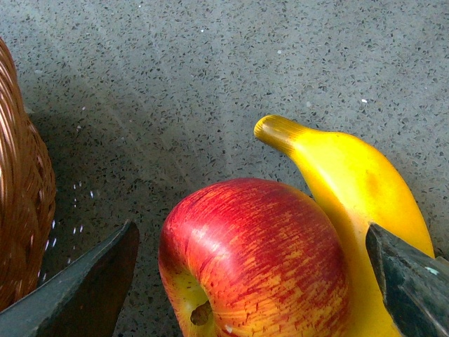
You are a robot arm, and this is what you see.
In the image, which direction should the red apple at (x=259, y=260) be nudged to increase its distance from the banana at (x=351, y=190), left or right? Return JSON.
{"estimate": "left"}
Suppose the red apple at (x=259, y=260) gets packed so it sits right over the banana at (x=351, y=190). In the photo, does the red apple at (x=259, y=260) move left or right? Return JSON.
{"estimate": "right"}
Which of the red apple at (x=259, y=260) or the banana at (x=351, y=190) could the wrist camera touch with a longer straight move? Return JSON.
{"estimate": "the banana"}
